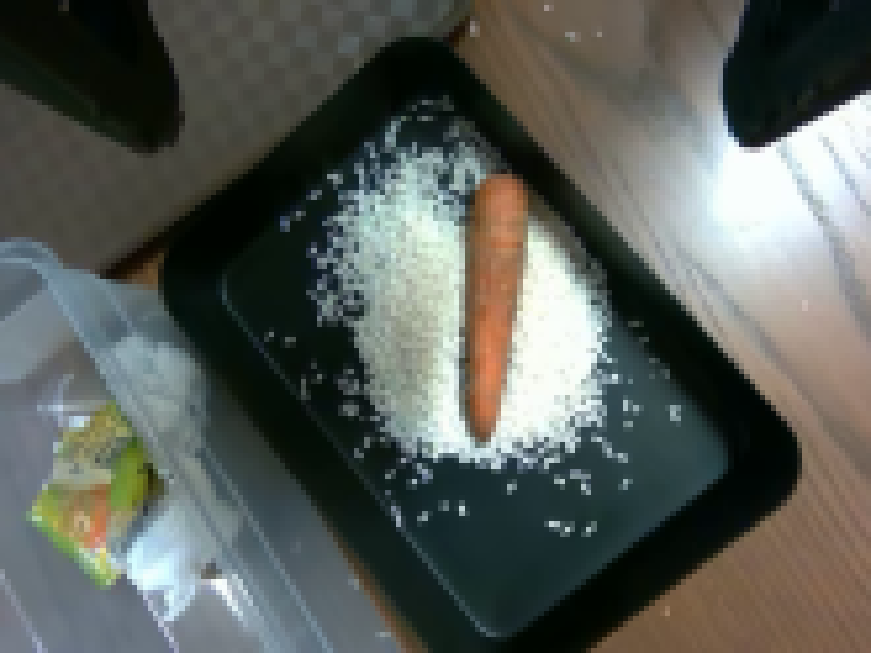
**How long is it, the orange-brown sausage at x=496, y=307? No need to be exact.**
13 centimetres.

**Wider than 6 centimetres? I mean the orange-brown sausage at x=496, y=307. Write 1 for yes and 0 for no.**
0

